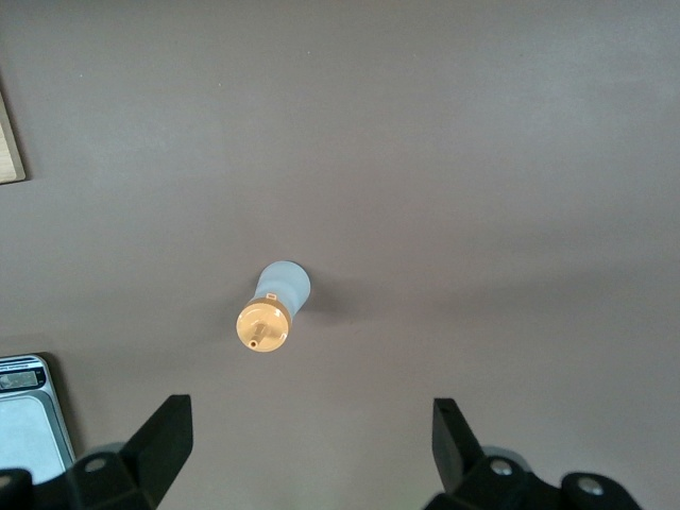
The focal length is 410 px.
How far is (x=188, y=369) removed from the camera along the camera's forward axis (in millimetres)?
598

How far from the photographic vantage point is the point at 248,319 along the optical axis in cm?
40.0

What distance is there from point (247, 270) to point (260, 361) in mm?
137

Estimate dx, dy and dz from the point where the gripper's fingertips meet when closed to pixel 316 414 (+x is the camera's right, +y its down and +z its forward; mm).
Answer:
(-29, 176, 448)

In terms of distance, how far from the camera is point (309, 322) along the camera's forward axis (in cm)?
58.2

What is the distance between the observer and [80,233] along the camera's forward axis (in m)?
0.56

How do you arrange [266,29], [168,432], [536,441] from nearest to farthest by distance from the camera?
[168,432]
[266,29]
[536,441]

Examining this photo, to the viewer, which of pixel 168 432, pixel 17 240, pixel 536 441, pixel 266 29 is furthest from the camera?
pixel 536 441

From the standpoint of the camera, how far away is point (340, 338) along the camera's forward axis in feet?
1.92

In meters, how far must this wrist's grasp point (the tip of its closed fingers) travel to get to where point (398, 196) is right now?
0.41

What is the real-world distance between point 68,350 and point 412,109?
23.25 inches

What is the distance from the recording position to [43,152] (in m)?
0.54

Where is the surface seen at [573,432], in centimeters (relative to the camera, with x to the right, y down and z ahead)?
(34.7, 26.5, 61.3)

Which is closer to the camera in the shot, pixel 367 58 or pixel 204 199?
pixel 367 58

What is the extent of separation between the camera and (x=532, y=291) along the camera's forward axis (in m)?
0.57

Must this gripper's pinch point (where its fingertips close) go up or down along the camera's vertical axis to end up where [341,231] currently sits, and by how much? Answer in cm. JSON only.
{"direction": "up", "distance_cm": 9.4}

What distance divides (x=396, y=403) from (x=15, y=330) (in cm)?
56.4

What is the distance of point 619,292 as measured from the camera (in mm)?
568

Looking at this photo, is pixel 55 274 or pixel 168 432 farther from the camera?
pixel 55 274

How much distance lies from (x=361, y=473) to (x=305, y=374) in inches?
7.34

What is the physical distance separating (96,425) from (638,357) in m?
0.81

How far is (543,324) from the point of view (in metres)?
0.58

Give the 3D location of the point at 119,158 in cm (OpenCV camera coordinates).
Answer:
(-29.4, -12.9, 53.8)

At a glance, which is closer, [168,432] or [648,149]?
[168,432]

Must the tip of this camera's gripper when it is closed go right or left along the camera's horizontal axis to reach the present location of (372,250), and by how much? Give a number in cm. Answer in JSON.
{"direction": "right", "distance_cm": 5.1}

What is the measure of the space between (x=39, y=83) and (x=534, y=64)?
62.7cm

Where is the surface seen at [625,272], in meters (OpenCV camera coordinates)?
(0.390, 0.022, 0.562)
